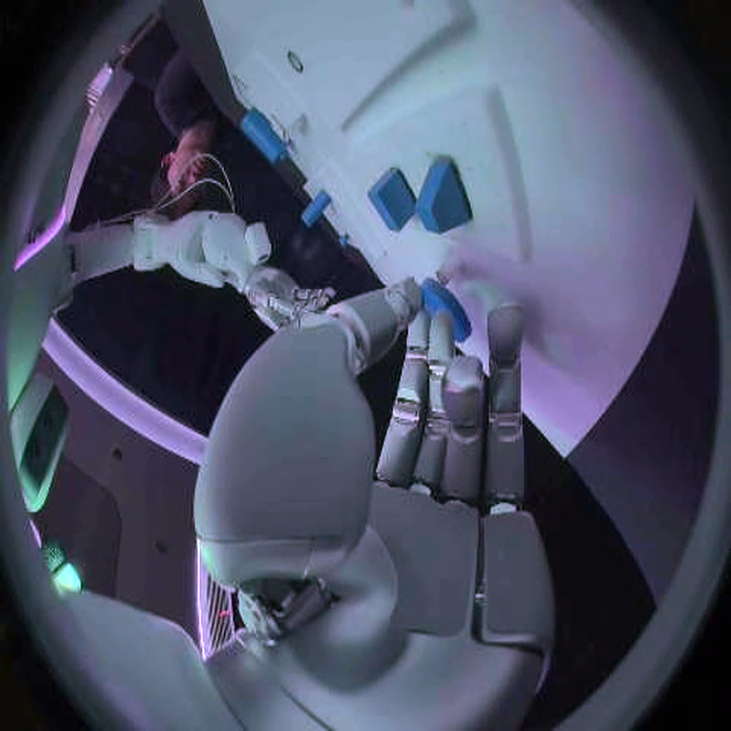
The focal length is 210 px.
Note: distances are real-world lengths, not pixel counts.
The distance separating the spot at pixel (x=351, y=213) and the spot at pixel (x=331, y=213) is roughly 6 cm.
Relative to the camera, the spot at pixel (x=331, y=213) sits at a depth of 25 cm.
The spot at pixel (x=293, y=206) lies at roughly 51 cm from the camera.
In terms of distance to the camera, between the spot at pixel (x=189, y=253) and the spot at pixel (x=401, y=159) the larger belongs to the spot at pixel (x=189, y=253).
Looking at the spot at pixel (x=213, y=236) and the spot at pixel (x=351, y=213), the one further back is the spot at pixel (x=213, y=236).
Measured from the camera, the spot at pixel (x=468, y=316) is 16 cm away.
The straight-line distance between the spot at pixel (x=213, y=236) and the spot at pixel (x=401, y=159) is 36 cm.
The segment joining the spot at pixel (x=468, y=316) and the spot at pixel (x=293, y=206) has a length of 57 cm.
